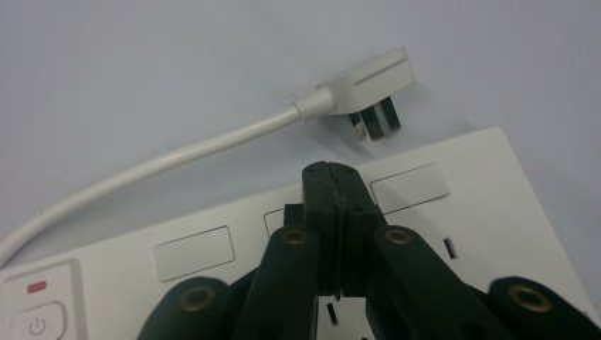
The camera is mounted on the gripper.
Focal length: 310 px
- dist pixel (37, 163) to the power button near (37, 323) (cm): 8.3
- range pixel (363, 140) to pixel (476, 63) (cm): 7.8
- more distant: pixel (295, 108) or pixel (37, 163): pixel (37, 163)
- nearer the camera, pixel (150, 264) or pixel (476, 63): pixel (150, 264)
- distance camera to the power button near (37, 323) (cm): 11.0
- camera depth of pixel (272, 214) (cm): 12.0
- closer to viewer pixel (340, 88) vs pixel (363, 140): pixel (340, 88)
